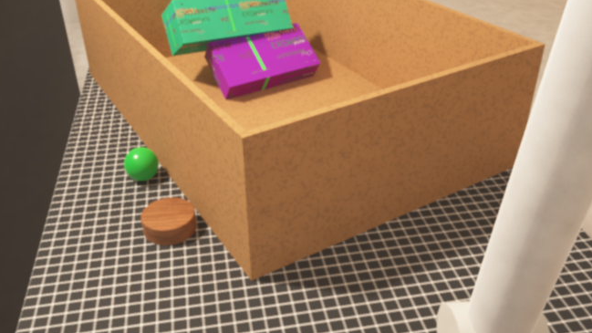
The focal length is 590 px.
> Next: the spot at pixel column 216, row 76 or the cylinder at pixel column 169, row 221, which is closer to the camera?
the cylinder at pixel column 169, row 221
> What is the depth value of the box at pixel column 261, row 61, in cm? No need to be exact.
approximately 95 cm
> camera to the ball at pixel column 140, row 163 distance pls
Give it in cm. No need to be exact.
approximately 73 cm
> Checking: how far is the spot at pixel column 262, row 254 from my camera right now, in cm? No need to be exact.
approximately 60 cm
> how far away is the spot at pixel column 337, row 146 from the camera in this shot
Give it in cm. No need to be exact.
approximately 58 cm
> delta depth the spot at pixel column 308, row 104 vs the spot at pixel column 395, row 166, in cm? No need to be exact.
approximately 28 cm
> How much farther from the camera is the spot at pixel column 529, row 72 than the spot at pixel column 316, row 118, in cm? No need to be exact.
approximately 15 cm
